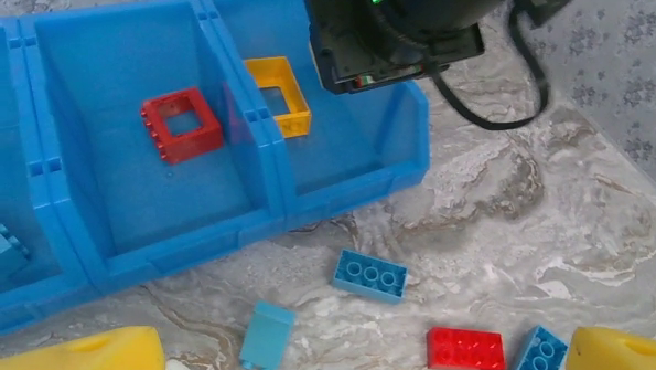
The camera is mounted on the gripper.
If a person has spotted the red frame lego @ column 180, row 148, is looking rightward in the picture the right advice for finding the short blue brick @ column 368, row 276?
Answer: Yes.
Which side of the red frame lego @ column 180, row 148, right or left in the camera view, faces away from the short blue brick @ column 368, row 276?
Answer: Left.
